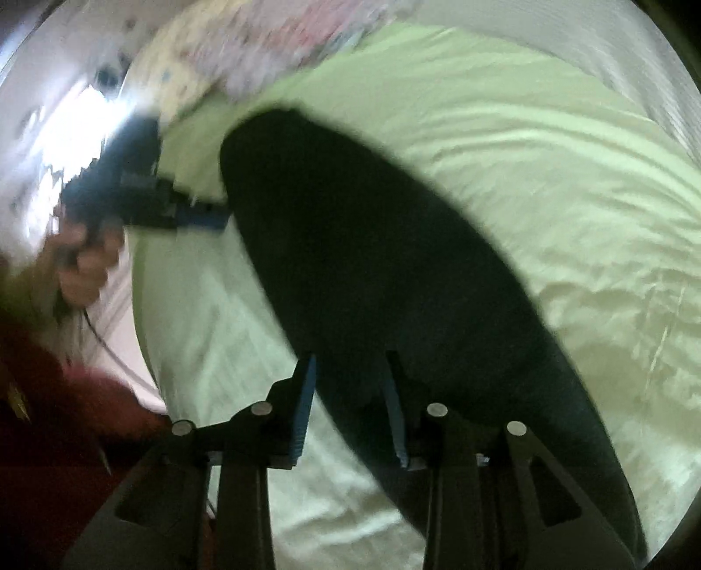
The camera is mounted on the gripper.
Input: The point at 460,286 — depth, in inches? Return JSON.
Output: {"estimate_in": 6.1}
Input: Determine the additional camera distance of the point at 235,370 over the point at 444,440. Use inches. Return JSON.
Output: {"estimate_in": 4.5}
Input: Depth order question: does the point at 425,294 come after the point at 160,294 going away from the camera? Return JSON.
Output: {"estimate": false}
Input: Estimate the camera's range to the point at 270,119. Use inches. Return JSON.
Output: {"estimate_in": 11.3}
Input: Tell me how far it is between the point at 235,370 and the point at 444,440. Use inches. Return JSON.
Output: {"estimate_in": 6.3}
Input: How far is the point at 504,88 from me, looking through this camera, in inches? Return JSON.
Output: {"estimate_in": 7.7}
Input: If you stretched a string from the point at 460,286 straight to the point at 270,119, how long would it be, in inches? Return JSON.
Output: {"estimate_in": 12.0}
